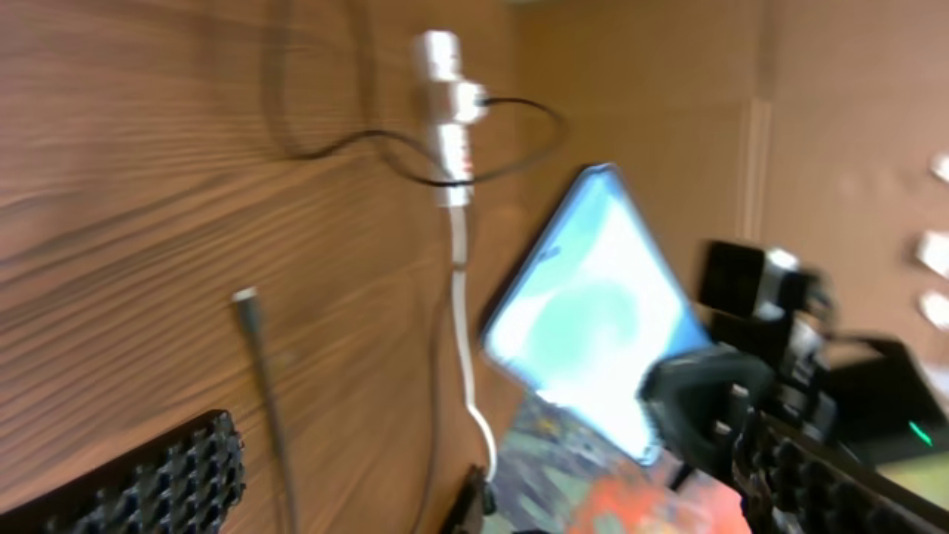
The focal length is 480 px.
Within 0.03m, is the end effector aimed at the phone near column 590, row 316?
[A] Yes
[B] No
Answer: B
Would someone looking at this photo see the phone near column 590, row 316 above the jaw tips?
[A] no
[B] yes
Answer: B
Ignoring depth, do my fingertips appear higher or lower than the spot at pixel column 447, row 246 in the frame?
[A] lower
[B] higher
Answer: A
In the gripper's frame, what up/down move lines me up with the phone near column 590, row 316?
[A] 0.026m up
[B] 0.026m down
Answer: B
